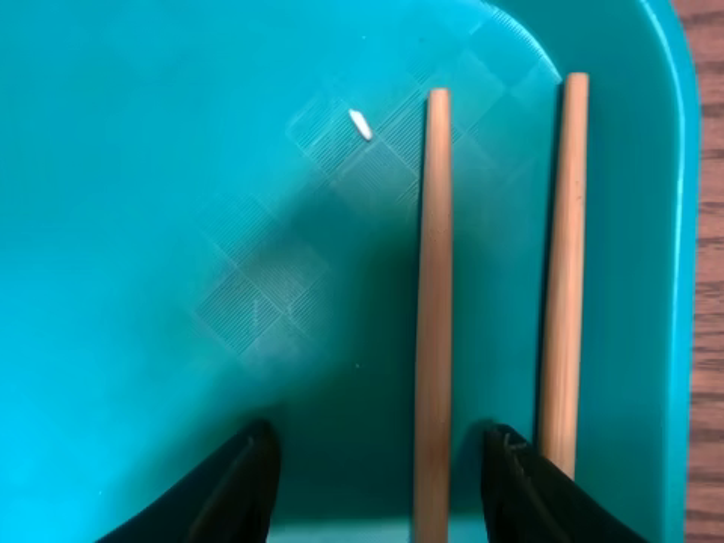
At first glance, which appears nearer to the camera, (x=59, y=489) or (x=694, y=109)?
(x=694, y=109)

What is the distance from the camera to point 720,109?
0.10m

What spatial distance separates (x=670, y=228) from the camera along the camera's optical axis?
3.20 inches

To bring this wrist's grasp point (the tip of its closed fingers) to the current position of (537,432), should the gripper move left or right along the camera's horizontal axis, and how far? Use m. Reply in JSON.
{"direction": "right", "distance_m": 0.032}

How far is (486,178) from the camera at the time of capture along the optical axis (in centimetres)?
9.6

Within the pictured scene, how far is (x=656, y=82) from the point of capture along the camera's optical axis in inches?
3.22

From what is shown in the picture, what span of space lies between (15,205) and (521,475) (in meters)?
0.10

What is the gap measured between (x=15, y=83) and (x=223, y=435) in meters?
0.08

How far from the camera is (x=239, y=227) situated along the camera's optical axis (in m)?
0.10

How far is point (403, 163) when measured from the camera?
0.317ft

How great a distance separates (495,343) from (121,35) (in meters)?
0.10

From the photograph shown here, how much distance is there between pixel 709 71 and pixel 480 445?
0.295 ft

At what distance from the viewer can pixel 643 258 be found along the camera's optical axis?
0.09 metres

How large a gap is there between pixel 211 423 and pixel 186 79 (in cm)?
6.8

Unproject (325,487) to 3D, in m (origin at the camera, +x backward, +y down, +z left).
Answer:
(-0.100, 0.044, 0.007)

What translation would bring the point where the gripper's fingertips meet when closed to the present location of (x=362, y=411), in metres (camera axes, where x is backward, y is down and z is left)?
(-0.004, -0.006, 0.003)

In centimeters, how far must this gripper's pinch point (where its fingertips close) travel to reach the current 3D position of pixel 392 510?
1.6

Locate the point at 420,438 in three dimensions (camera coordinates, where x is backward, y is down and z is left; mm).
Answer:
(-93, 32, -11)

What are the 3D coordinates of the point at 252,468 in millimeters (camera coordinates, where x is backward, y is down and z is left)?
(-78, 31, 17)

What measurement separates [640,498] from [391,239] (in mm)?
66

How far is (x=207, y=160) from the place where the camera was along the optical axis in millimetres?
98

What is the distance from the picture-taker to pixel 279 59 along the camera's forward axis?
96 millimetres

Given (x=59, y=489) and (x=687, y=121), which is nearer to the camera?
(x=687, y=121)
